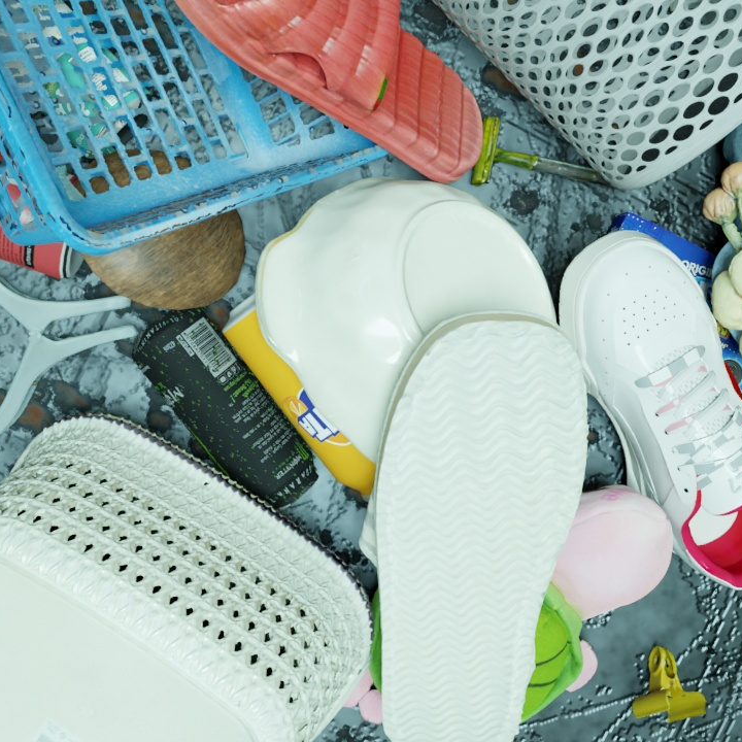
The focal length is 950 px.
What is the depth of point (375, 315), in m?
0.51
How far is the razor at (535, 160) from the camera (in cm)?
61.1
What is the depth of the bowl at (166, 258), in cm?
55.6
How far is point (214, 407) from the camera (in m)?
0.56
